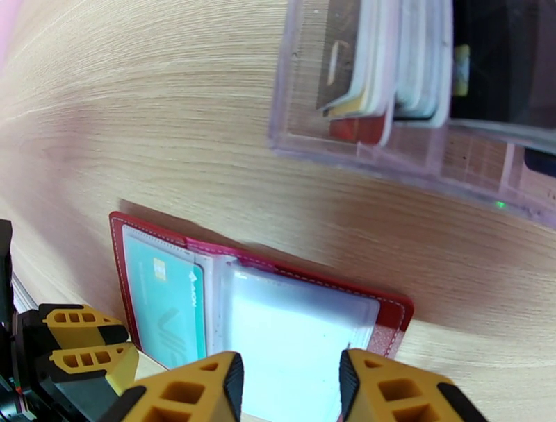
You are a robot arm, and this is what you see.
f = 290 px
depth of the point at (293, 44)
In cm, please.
~9.4 cm.
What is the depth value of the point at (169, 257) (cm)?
~12.7 cm.
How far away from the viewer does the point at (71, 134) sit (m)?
~0.154 m.
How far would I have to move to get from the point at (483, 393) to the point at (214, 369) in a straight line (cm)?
~13.0 cm.
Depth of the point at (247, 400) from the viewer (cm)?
~14.1 cm.
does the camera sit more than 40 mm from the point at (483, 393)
Yes.
